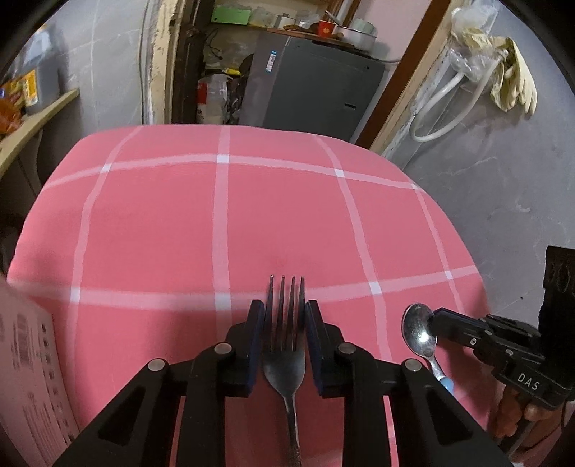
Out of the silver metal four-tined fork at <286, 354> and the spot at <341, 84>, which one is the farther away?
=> the spot at <341, 84>
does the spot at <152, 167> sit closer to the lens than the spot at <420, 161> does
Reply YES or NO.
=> YES
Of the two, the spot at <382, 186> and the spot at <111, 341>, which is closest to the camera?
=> the spot at <111, 341>
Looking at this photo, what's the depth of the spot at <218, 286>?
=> 12.1 centimeters
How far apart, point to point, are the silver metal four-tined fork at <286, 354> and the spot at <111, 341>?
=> 10.0 centimeters
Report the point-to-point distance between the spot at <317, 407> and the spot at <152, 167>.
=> 19.6 centimeters
